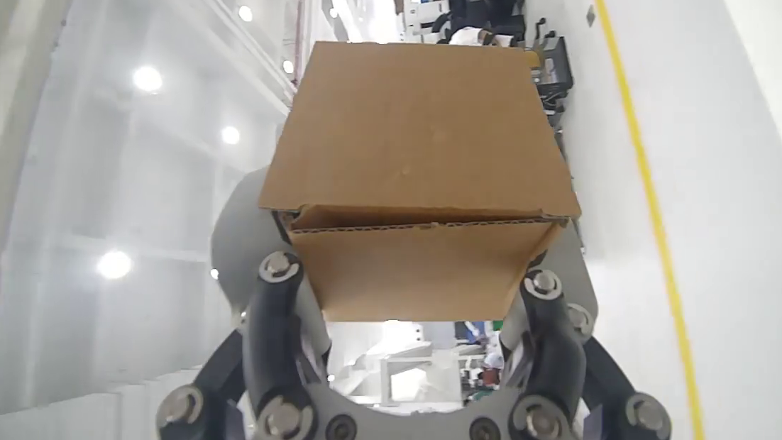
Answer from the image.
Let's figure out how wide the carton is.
Just about 8 cm.
